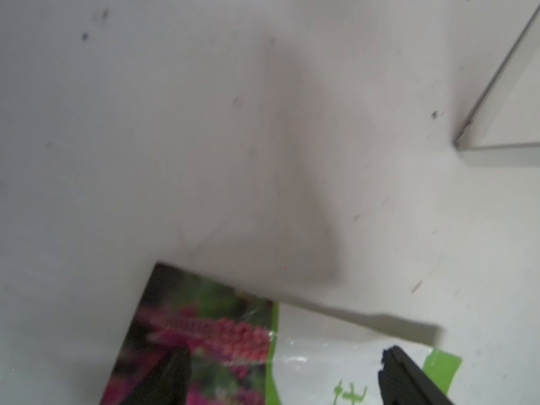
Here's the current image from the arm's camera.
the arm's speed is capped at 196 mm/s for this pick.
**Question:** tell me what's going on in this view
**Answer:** a flat rectangular item with a pink flower picture, a white section and green edging lies on a pale, speckled surface. two dark gripper tips are at the bottom of the frame, right over it. the corner of something white pokes in at the top right.

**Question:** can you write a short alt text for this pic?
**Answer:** dark gripper tips over a flat item with a pink flower picture on a pale speckled surface.

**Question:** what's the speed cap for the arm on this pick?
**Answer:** the arm is capped at 196 mm/s.

**Question:** Does reaching the seed bag near <238, 344> mean moving the hand left or right?
**Answer:** left

**Question:** Where is the seed bag near <238, 344> vertically relative to where my hand is pointing, in the wrist camera image?
**Answer:** up 0.2 cm

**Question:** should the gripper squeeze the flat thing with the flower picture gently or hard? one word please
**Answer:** gently

